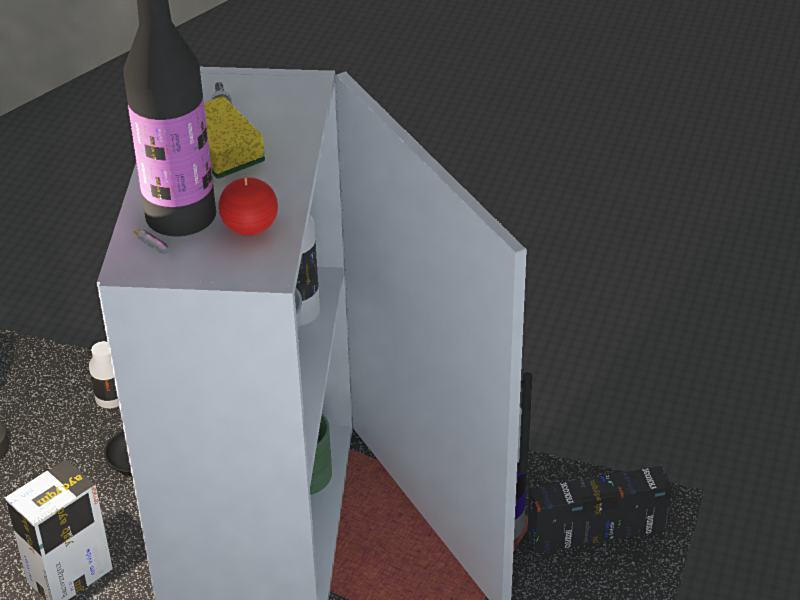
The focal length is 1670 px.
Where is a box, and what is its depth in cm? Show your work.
Location: (598, 509)
Edges: (528, 521), (669, 497)
Apparent size = sqrt((669 - 528)^2 + (521 - 497)^2) = 143 px
True size ≈ 18.8 cm
Distance from the camera = focal length * true size / apparent size = 1670 * 18.8 / 143 = 219.6 cm
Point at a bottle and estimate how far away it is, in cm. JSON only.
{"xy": [103, 376], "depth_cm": 238.2}
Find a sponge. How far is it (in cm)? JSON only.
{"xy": [231, 139], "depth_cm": 182.7}
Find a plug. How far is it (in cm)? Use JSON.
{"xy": [152, 241], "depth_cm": 173.7}
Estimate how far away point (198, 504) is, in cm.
191.5
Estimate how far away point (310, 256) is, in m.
2.03
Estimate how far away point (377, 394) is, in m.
2.24
